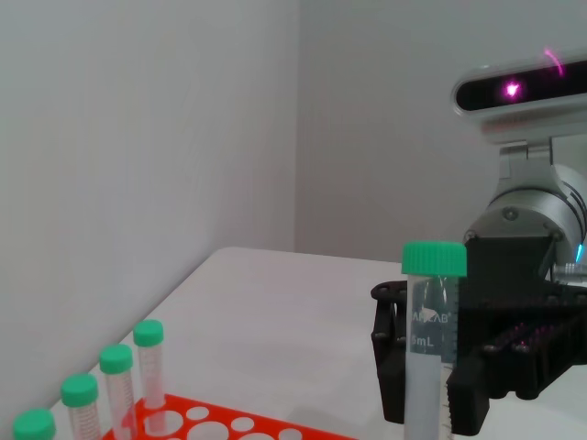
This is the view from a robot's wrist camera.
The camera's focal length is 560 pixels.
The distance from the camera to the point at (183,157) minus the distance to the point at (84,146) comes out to 16.6 centimeters.
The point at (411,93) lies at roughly 94.5 centimeters from the camera.
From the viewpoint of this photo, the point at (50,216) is 45.3 centimeters away.
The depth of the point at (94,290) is 51.7 centimeters.
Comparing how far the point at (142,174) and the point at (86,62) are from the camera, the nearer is the point at (86,62).
